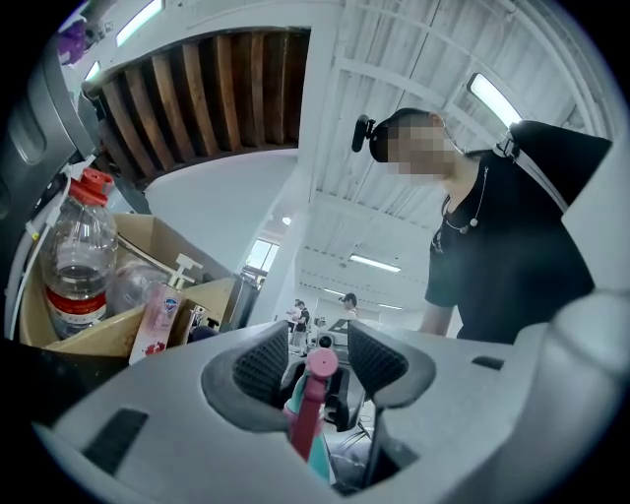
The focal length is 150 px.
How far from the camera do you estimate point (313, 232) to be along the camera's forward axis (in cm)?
307.0

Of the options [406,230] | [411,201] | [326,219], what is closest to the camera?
[411,201]

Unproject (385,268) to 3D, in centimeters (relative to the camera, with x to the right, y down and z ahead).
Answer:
(139.0, 36.5, 283.1)

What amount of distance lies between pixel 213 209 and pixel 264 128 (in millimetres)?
1023

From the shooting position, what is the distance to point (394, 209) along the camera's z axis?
202.0cm

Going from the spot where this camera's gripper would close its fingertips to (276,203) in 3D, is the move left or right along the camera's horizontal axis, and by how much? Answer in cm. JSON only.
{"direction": "left", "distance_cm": 38.4}

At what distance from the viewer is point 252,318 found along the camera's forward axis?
1520 mm

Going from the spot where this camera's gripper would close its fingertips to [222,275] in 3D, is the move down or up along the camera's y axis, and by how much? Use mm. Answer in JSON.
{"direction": "down", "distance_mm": 38}

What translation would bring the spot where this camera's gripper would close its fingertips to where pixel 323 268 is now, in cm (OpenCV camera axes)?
(18.5, 44.9, 398.7)

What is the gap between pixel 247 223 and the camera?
1124 mm

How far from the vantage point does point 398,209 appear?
2.000 m

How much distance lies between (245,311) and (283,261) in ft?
2.491

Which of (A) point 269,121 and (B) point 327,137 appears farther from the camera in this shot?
(B) point 327,137

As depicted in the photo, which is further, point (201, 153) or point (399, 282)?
point (399, 282)

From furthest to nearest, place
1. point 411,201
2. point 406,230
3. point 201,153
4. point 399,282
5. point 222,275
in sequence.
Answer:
point 399,282, point 406,230, point 411,201, point 201,153, point 222,275

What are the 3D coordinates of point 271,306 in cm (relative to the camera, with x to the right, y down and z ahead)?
(-52.0, 65.0, 160.9)

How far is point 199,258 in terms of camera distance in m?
0.486

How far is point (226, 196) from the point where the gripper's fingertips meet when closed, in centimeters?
149.8

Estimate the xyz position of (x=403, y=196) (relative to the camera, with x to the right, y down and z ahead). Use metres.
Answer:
(1.179, -0.734, 1.794)

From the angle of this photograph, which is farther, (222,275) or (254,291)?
(254,291)

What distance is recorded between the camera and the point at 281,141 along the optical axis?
1.405 meters

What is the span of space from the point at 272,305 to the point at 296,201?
4.762ft

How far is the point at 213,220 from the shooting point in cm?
108.9

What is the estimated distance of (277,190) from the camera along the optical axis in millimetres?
1334

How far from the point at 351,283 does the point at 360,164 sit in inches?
139.45

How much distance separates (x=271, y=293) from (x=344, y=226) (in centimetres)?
171.9

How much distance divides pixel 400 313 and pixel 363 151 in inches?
201.29
